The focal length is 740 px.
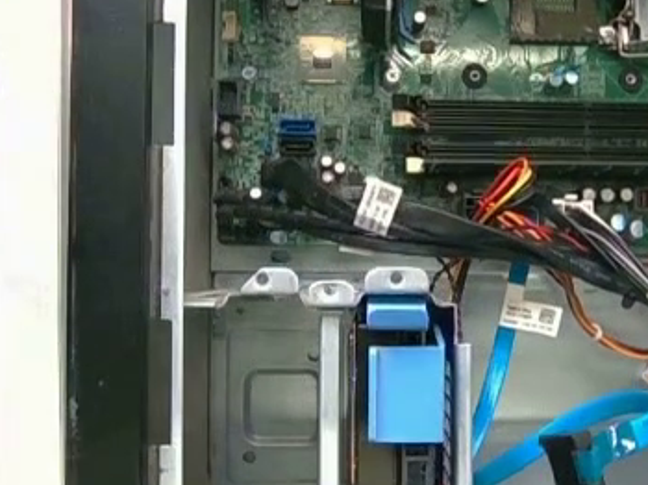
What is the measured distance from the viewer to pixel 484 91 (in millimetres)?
341

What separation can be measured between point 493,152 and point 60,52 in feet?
0.70

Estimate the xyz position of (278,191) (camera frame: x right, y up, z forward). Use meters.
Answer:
(-0.018, 0.021, 0.312)

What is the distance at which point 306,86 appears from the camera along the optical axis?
0.34m

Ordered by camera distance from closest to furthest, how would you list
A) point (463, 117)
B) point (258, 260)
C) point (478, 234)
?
point (478, 234)
point (463, 117)
point (258, 260)

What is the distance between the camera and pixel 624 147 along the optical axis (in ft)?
1.07

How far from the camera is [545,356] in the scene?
35.1cm

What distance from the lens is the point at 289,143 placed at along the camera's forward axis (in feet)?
1.11

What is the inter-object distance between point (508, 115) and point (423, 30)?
0.187ft

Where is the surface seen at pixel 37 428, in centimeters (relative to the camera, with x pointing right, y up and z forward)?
(-13.6, -8.9, 36.4)

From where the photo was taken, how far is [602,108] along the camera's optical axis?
1.084ft

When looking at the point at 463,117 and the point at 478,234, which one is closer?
the point at 478,234

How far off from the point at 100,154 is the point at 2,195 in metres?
0.21

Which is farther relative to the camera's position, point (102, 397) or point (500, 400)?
point (500, 400)

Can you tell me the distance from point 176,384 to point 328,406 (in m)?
0.04

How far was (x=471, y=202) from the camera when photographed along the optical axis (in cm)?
32.6

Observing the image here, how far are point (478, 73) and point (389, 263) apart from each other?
0.326 feet

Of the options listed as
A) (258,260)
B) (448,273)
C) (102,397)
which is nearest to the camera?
(102,397)

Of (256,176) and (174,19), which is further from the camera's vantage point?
(256,176)

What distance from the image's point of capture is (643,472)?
34.6cm

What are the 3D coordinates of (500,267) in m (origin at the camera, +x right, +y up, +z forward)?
(0.085, -0.012, 0.348)

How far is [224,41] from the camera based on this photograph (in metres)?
0.34

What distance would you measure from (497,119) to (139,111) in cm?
19.2
